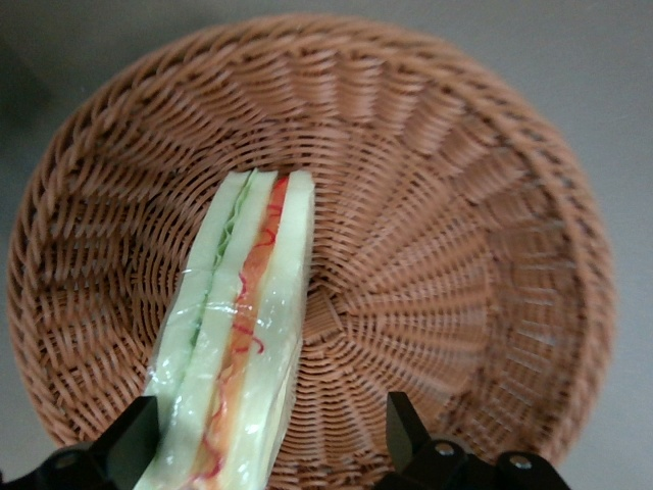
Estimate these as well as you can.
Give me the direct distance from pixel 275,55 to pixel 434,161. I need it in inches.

4 in

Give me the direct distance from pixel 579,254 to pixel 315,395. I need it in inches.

7 in

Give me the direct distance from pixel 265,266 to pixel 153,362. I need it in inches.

2 in

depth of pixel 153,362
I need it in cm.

15 cm

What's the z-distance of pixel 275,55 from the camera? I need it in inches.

6 in

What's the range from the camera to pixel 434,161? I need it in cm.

21 cm

